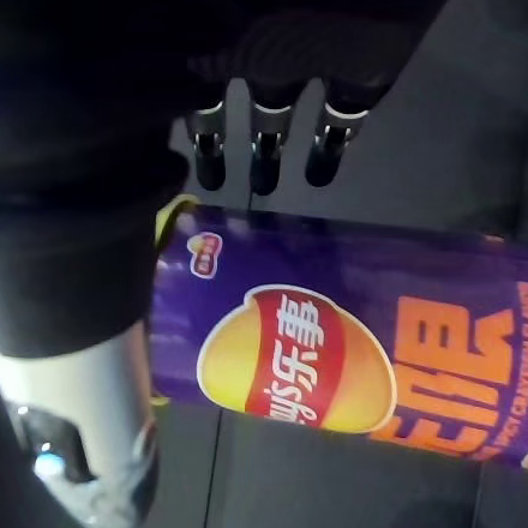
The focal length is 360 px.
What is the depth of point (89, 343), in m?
0.06
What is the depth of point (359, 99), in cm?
9.9
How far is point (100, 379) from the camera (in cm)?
6.5
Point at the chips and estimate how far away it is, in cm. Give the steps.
Pixel: (383, 376)
Edges: (373, 439), (406, 230)
Apparent size = sqrt((406 - 373)^2 + (439 - 230)^2) = 212 px
True size: about 5.6 cm
Depth = focal length * true size / apparent size = 360 * 5.6 / 212 = 9.5 cm
